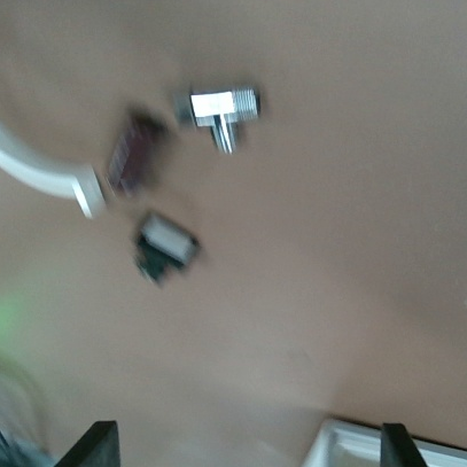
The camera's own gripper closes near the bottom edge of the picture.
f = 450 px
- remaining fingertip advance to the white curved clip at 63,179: 20.9 centimeters
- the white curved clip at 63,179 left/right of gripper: left
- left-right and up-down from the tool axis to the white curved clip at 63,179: 16.5 centimeters to the left / 12.6 centimeters up
